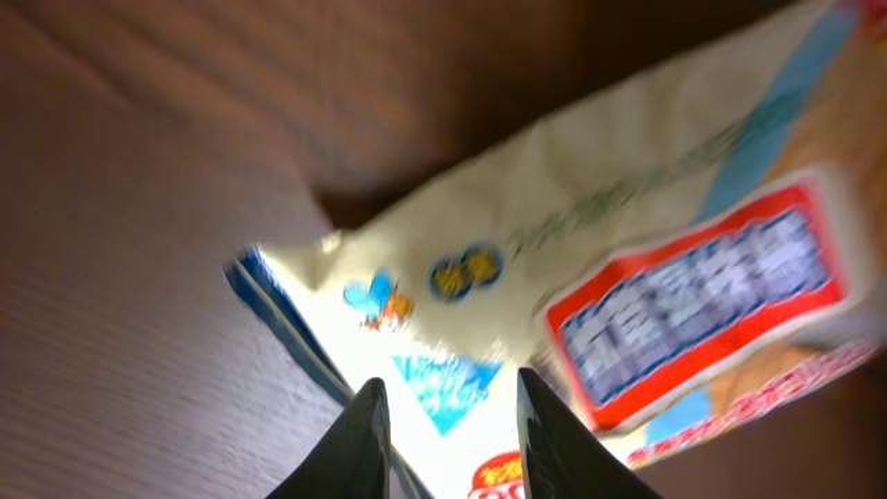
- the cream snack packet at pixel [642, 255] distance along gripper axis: 2.1 in
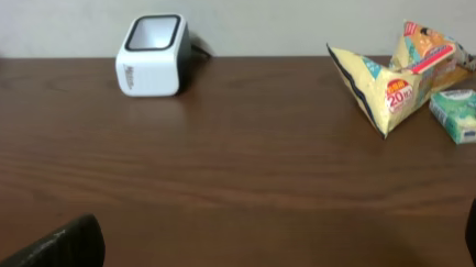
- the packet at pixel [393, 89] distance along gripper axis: 12.0 in
